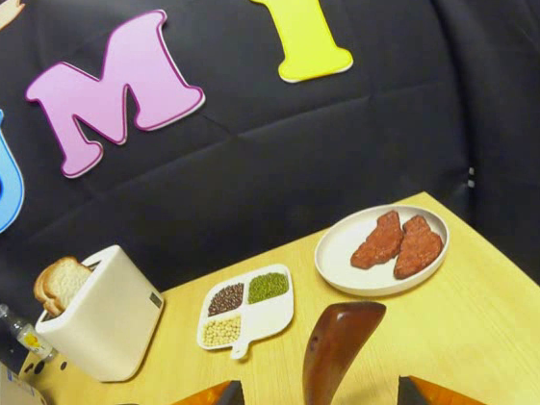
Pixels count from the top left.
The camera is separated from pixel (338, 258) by 45.9 centimeters.
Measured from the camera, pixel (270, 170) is 64.5 centimeters away.
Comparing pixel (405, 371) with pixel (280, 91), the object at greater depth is pixel (280, 91).
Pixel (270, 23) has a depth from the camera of 54.4 centimeters.
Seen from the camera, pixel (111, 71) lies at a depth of 52.5 centimeters.
